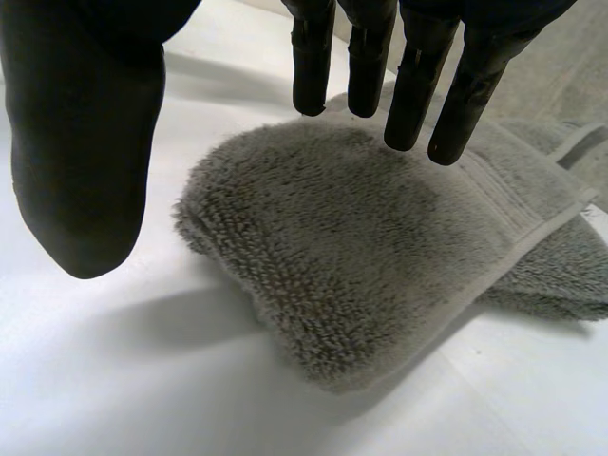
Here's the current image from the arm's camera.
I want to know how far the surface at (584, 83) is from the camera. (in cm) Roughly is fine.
Maybe 55 centimetres.

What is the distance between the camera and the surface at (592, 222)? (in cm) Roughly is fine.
Roughly 51 centimetres.

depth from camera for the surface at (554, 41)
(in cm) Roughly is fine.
Around 58 centimetres.

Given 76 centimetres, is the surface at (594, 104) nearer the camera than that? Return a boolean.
true

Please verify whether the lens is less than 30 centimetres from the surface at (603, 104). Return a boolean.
false

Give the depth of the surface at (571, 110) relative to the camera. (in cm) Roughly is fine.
Estimated at 57 centimetres.

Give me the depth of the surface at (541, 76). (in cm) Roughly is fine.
I'd estimate 59 centimetres.

